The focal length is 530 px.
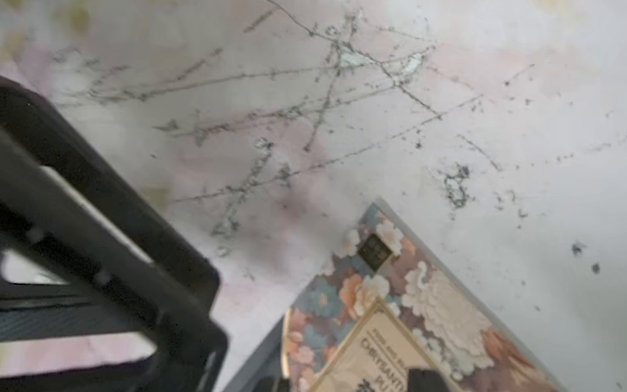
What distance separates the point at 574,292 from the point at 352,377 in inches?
2.78

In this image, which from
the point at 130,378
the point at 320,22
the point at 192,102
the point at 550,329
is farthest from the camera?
the point at 192,102

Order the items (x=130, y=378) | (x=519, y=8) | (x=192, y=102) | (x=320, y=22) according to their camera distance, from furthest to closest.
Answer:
(x=192, y=102), (x=320, y=22), (x=519, y=8), (x=130, y=378)

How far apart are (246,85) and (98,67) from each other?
0.299 ft

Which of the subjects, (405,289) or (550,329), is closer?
(550,329)

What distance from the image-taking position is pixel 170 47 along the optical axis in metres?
0.24

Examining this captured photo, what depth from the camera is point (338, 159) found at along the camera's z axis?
192 mm

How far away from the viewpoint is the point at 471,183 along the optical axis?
169 millimetres

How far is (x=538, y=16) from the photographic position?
168mm

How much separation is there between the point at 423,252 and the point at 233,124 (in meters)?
0.09

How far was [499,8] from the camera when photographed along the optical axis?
175mm

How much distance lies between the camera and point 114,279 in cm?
11.3

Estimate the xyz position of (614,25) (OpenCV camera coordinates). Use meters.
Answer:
(0.097, -0.051, 0.157)

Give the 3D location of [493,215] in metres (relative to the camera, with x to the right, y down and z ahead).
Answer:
(0.056, 0.005, 0.164)

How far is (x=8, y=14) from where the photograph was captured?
1.010 ft

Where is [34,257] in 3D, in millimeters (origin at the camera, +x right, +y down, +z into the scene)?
(-51, 9, 103)

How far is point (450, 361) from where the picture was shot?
161 mm

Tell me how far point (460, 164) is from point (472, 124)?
0.044 ft

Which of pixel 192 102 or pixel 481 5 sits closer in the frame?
pixel 481 5

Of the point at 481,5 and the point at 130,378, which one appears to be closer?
the point at 130,378

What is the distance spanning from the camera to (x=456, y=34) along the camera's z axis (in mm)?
180

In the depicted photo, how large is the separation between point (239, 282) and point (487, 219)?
0.298 feet

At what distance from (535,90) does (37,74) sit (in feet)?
0.82
